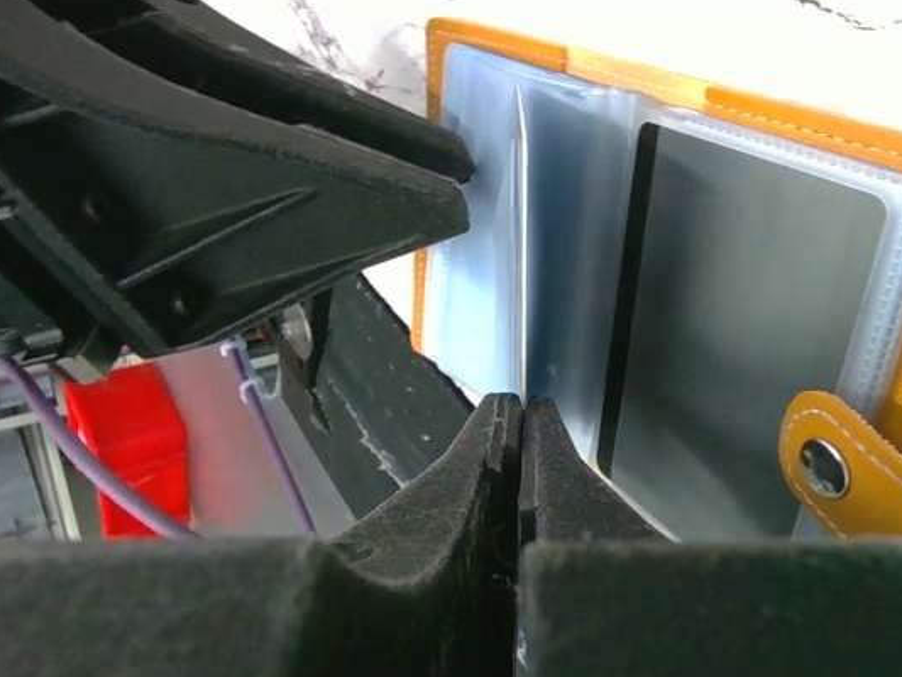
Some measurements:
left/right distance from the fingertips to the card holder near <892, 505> Right 5.5cm
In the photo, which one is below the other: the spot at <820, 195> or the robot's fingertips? The robot's fingertips
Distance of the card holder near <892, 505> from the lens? 10.6cm
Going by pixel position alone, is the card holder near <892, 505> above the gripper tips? No
